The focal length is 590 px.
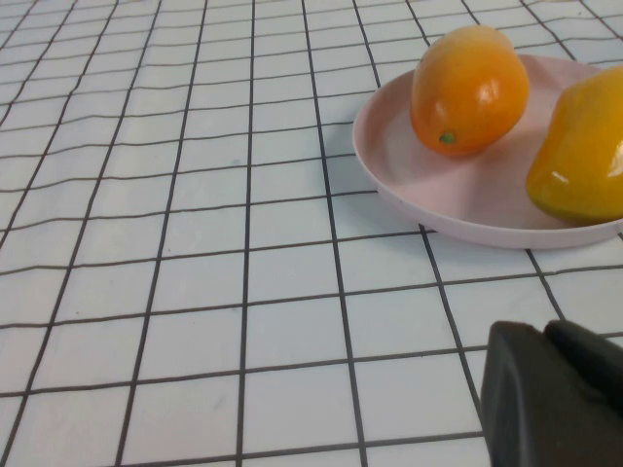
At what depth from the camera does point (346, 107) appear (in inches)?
16.71

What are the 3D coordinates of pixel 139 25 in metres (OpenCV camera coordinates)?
(-0.165, -0.212, 0.583)

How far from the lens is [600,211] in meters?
0.28

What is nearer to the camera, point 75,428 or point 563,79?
point 75,428

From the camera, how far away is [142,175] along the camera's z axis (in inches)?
15.32

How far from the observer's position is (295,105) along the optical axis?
435mm

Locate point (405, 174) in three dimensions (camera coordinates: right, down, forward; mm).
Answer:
(59, -40, 354)

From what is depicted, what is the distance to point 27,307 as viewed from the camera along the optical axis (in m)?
0.31

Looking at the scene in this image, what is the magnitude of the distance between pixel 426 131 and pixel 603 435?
275mm

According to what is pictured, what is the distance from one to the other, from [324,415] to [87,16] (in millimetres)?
541

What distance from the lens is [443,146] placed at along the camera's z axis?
328 mm

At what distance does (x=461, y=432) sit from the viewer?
23.2cm

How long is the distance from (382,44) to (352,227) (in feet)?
0.76

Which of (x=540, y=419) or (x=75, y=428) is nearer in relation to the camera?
(x=540, y=419)

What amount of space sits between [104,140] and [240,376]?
0.793 feet

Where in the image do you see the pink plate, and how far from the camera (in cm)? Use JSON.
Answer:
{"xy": [437, 195], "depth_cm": 33.7}

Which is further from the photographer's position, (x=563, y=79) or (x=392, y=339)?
(x=563, y=79)

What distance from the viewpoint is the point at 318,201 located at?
34.8 centimetres
